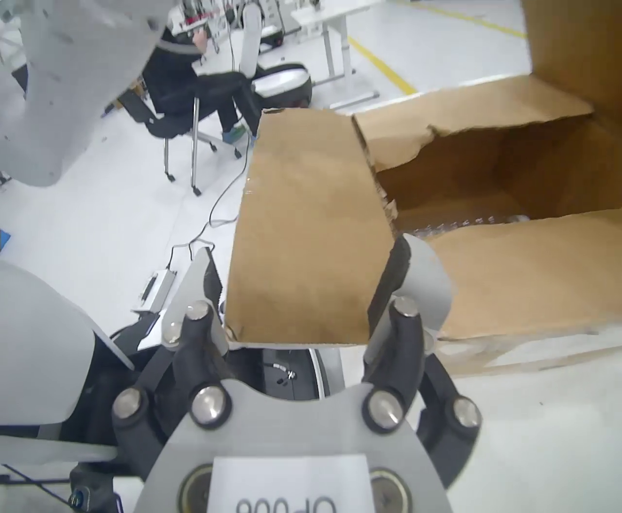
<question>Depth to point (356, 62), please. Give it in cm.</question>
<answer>243.3 cm.</answer>
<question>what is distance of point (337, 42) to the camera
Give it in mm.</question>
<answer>2861 mm.</answer>
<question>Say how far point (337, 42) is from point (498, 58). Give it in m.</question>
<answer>1.941 m.</answer>
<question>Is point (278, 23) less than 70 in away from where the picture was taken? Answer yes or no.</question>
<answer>No.</answer>
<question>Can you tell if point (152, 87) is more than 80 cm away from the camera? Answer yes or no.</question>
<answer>Yes.</answer>
